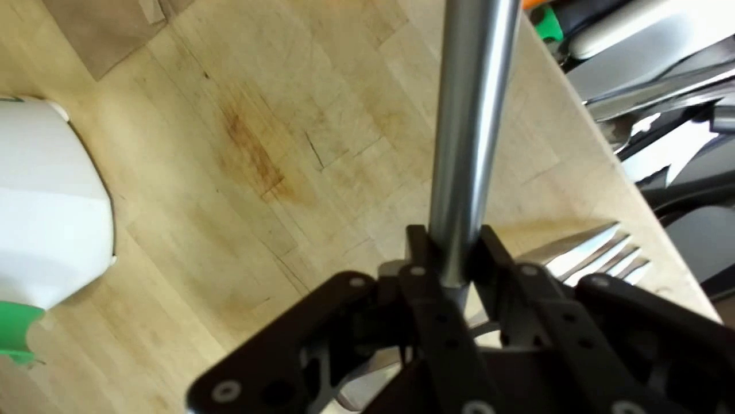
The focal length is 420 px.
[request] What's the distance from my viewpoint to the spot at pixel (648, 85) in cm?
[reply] Roughly 34.0 centimetres.
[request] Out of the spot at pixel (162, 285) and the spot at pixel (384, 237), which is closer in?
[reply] I'd say the spot at pixel (384, 237).
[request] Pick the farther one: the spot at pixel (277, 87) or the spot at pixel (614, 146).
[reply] The spot at pixel (614, 146) lies farther out.
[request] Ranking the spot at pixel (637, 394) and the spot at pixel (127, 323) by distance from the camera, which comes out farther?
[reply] The spot at pixel (127, 323) is the more distant one.
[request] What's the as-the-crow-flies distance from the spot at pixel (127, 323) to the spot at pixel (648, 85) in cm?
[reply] 47.3 centimetres or so.
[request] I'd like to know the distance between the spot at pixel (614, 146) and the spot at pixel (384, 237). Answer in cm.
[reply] ~22.7 centimetres
